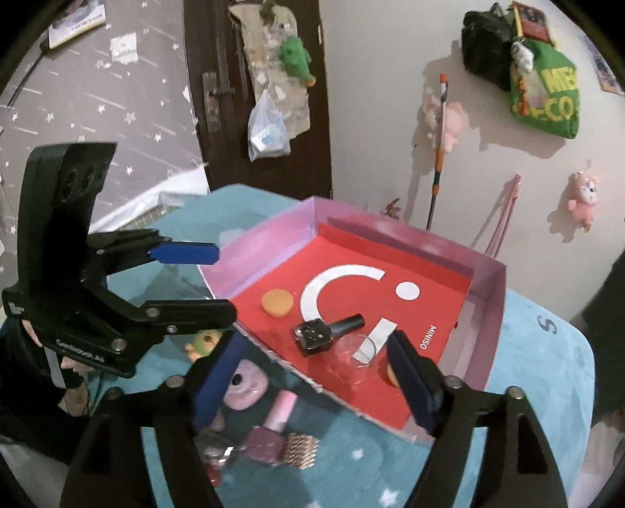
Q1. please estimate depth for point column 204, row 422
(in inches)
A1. 2.6 in

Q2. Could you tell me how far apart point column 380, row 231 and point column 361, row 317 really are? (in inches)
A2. 5.5 in

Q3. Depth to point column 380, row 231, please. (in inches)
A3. 13.1 in

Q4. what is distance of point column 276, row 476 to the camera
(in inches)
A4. 5.8 in

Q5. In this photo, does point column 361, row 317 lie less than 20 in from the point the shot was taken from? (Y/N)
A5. Y

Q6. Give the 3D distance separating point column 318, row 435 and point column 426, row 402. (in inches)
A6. 6.2 in

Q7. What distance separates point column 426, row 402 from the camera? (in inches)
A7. 2.5 in

